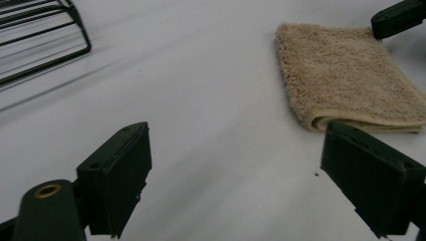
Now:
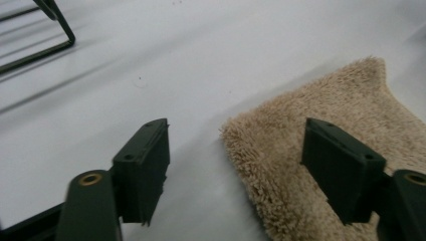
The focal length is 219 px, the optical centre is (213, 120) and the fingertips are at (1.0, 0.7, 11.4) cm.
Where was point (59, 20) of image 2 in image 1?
[82, 32]
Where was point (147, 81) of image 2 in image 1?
[145, 73]
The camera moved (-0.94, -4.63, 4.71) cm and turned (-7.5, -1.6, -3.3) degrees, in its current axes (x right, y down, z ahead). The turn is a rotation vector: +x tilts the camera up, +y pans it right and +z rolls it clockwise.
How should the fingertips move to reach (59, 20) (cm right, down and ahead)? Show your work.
In image 1: (82, 32)
Lens distortion: small
With the camera's turn undone = (82, 32) rotated by (7.5, 1.6, 3.3) degrees = (88, -9)
Disparity in x = 88 − 59 = 29 px
Pixels from centre = 88 − 213 = -125 px
Depth = (focal length × move right − pixels from centre × move ahead) / disparity = (219 × (-0.94) − (-125) × 4.71) / 29 = (-205.86 − (-588.75)) / 29 = 382.89 / 29 = 13.2 cm
Right of the camera = (x − centre x) × depth / focal length = (59 − 213) × 13.2 / 219 = -9.3 cm
Down from the camera = (y − centre y) × depth / focal length = (20 − 120) × 13.2 / 219 = -6.0 cm
From the fingertips = (right, down, depth) − fingertips = (-9.3, -6.0, 13.2) − (1.0, 0.7, 11.4) = (-10.3, -6.7, 1.8) cm
Is that point where the fingertips would close? no
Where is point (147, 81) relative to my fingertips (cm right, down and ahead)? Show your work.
In image 1: (145, 73)
Lens distortion: small
With the camera's turn undone = (145, 73) rotated by (7.5, 1.6, 3.3) degrees = (153, 39)
Disparity in y = 39 − 81 = -42 px
Pixels from centre = 39 − 120 = -81 px
Depth = (focal length × move down − pixels from centre × move ahead) / disparity = (219 × (-4.63) − (-81) × 4.71) / (-42) = (-1013.97 − (-381.51)) / (-42) = -632.46 / (-42) = 15.1 cm
Right of the camera = (x − centre x) × depth / focal length = (147 − 213) × 15.1 / 219 = -4.6 cm
Down from the camera = (y − centre y) × depth / focal length = (81 − 120) × 15.1 / 219 = -2.7 cm
From the fingertips = (right, down, depth) − fingertips = (-4.6, -2.7, 15.1) − (1.0, 0.7, 11.4) = (-5.6, -3.4, 3.7) cm
Is that point where the fingertips would close? no
